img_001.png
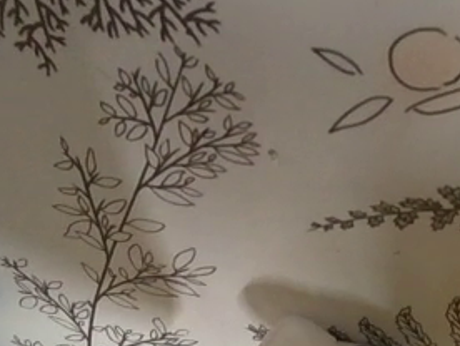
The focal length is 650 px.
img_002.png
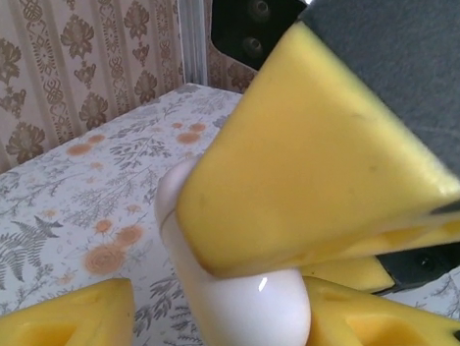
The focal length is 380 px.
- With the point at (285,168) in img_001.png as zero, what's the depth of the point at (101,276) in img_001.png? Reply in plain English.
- Along the depth axis, the point at (101,276) in img_001.png lies beyond the point at (285,168) in img_001.png by 2.8 cm.
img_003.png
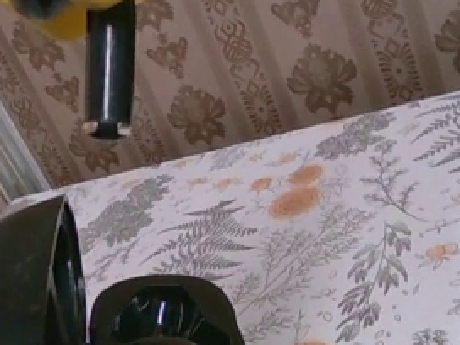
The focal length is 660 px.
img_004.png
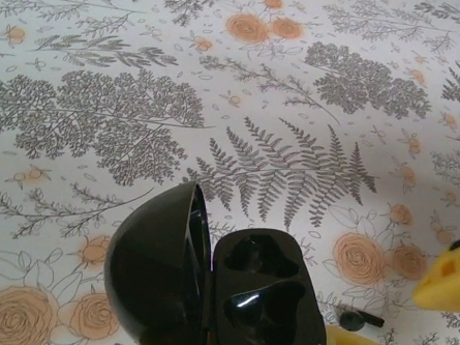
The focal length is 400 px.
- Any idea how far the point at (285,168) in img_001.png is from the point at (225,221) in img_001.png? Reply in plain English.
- A straight line from the point at (285,168) in img_001.png to the point at (225,221) in img_001.png would be 1.4 cm long.
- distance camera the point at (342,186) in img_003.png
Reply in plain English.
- The point at (342,186) in img_003.png lies at roughly 50.4 cm from the camera.
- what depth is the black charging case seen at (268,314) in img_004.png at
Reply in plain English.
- The distance between the lens and the black charging case seen at (268,314) in img_004.png is 8.0 cm.
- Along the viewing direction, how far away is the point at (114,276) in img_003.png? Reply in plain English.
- Seen from the camera, the point at (114,276) in img_003.png lies at a depth of 52.0 cm.
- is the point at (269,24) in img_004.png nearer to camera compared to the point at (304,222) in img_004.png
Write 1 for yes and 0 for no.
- 0
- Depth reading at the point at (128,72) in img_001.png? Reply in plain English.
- The point at (128,72) in img_001.png appears at a camera distance of 7.1 cm.
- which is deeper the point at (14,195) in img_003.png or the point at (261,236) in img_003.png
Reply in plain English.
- Of the point at (14,195) in img_003.png and the point at (261,236) in img_003.png, the camera is farther from the point at (14,195) in img_003.png.
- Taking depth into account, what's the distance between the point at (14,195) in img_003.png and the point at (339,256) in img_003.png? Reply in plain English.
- The Euclidean distance from the point at (14,195) in img_003.png to the point at (339,256) in img_003.png measures 51.8 cm.
